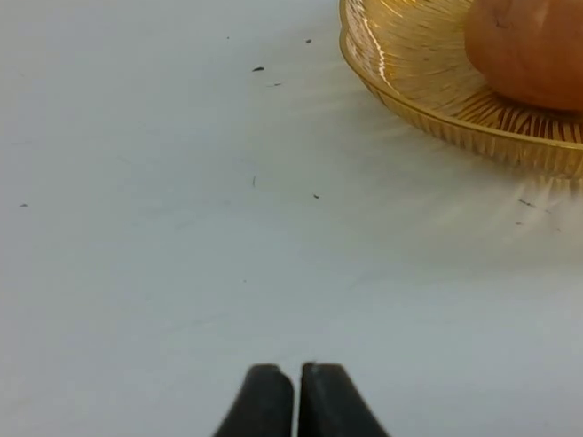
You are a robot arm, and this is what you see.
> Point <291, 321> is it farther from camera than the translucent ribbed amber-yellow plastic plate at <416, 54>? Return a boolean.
false
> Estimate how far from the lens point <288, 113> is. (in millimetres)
401 millimetres.
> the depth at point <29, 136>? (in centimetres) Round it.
41 centimetres, roughly.
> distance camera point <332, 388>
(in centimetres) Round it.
I'd say 11 centimetres.
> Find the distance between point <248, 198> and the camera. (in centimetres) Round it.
Around 35 centimetres.
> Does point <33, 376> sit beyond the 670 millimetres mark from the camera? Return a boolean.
false
